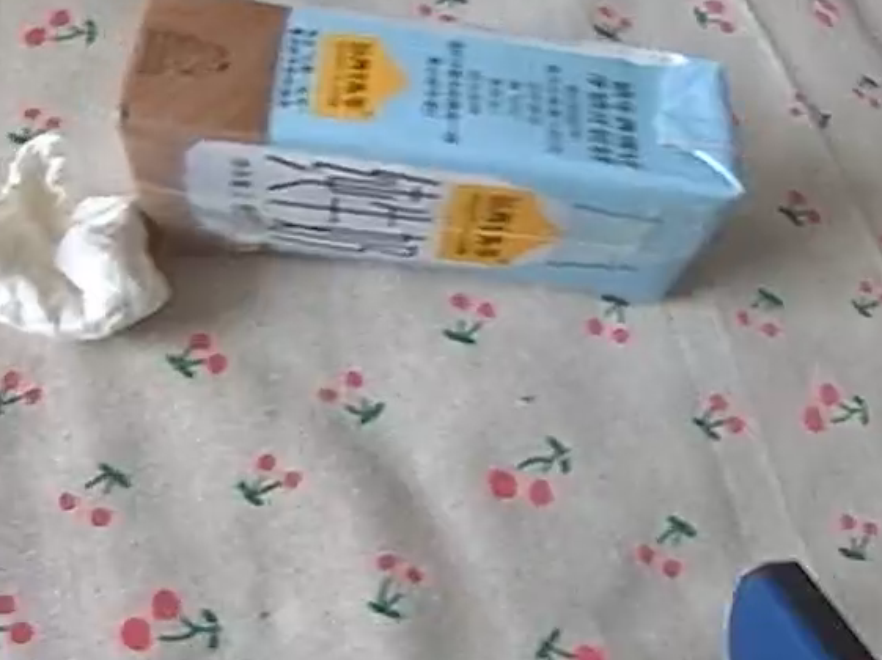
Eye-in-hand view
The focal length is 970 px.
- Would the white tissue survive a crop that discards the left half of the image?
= no
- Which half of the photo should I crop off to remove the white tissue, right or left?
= left
